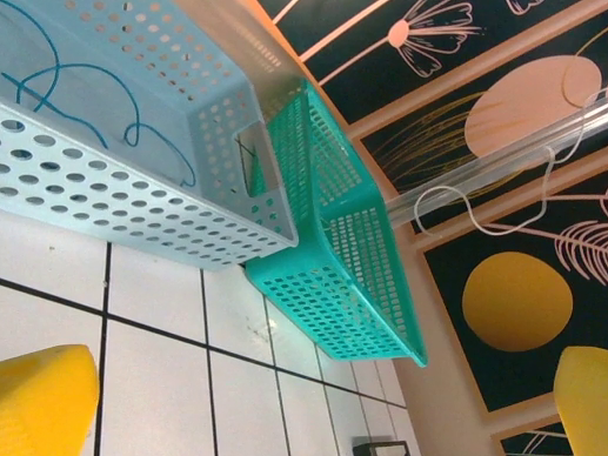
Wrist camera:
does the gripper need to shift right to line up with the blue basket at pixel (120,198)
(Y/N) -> N
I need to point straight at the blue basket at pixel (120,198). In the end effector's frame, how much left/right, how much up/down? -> left by 117 mm, down by 46 mm
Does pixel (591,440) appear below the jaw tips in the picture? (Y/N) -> Y
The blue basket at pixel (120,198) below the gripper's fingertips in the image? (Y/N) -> N
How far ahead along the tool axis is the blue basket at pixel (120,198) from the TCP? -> 172 mm
